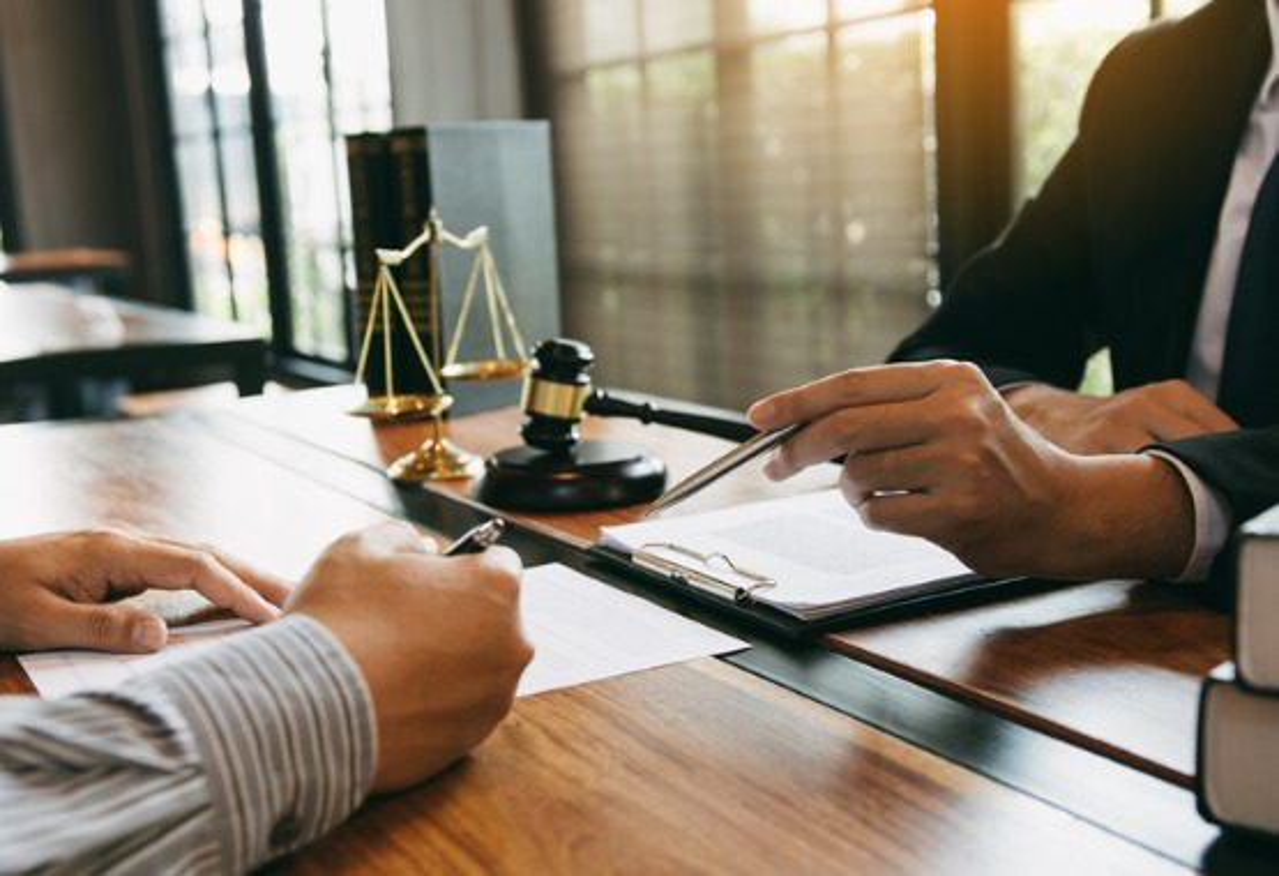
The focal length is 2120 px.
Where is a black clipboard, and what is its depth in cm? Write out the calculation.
Position in the image: (789, 623)
Endpoints: (591, 559), (1056, 586)
Apparent size = √((1056 - 591)² + (586 - 559)²) = 466 px
Real size ≈ 21.9 cm
Depth = focal length × real size / apparent size = 2120 × 21.9 / 466 = 99.6 cm
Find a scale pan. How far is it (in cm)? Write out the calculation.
Position in the image: (404, 406)
Endpoints: (349, 411), (452, 404)
Apparent size = √((452 - 349)² + (411 - 404)²) = 103 px
Real size ≈ 6.4 cm
Depth = focal length × real size / apparent size = 2120 × 6.4 / 103 = 131.7 cm
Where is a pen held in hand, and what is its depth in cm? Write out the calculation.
Position in the image: (722, 466)
Endpoints: (644, 512), (805, 423)
Apparent size = √((805 - 644)² + (512 - 423)²) = 184 px
Real size ≈ 8.5 cm
Depth = focal length × real size / apparent size = 2120 × 8.5 / 184 = 97.9 cm
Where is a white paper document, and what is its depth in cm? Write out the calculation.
Position in the image: (551, 628)
Endpoints: (26, 662), (738, 642)
Apparent size = √((738 - 26)² + (662 - 642)²) = 712 px
Real size ≈ 32.4 cm
Depth = focal length × real size / apparent size = 2120 × 32.4 / 712 = 96.5 cm
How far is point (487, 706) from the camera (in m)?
0.833
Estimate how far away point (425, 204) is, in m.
1.517
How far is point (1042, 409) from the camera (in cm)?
123.1
